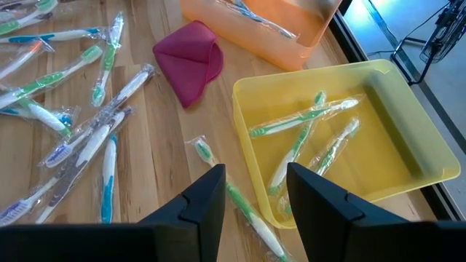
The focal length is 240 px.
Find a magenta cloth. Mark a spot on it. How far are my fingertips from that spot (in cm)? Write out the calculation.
Where the fingertips would meet: at (260, 170), depth ≈ 10.9 cm
Magenta cloth: at (188, 54), depth ≈ 36.6 cm
Ahead = object depth − fingertip depth = 36.6 − 10.9 = 25.7 cm
Right of the fingertips ≈ -8.8 cm
Down from the fingertips ≈ -13.8 cm
Distance = √(ahead² + right² + down²) = √(25.7² + (-8.8)² + (-13.8)²) = 30.5 cm
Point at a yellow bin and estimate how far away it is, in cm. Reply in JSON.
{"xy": [397, 159], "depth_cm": 35.4}
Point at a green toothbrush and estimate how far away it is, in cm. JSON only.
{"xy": [266, 233], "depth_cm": 27.8}
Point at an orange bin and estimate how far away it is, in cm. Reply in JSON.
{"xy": [301, 15], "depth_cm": 46.1}
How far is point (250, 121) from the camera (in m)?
0.345
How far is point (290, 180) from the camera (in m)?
0.098
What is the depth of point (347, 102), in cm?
36.8
